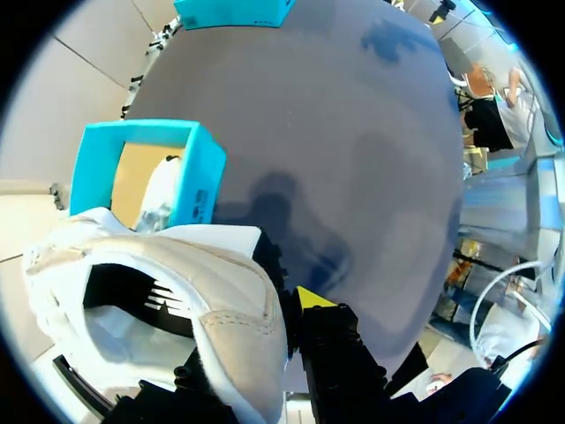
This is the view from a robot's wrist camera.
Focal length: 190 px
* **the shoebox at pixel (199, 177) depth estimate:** 23.8 centimeters
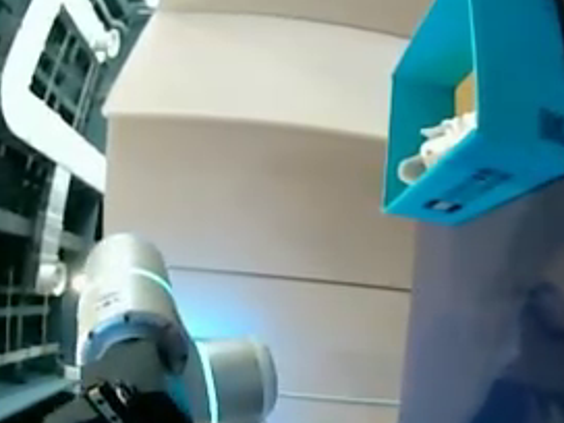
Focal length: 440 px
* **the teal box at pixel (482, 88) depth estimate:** 42.4 centimeters
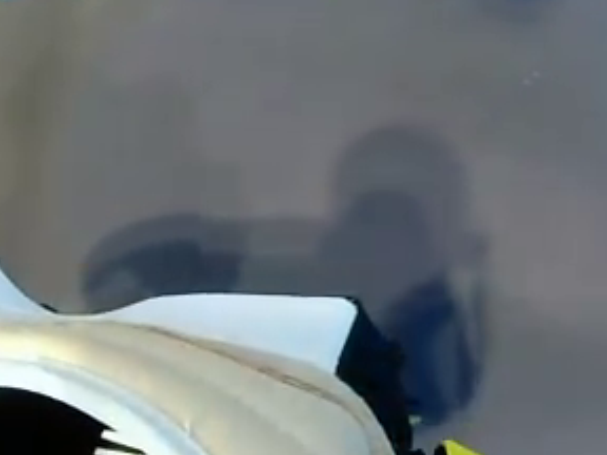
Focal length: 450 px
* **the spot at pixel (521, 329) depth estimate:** 31.8 centimeters
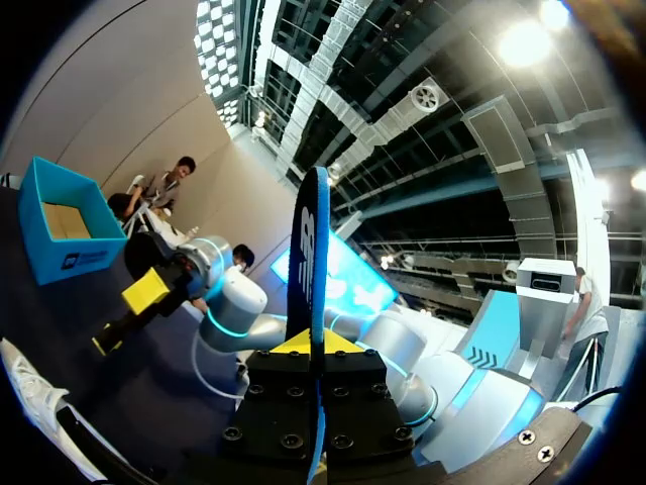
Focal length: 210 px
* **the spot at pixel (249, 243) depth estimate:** 212.2 centimeters
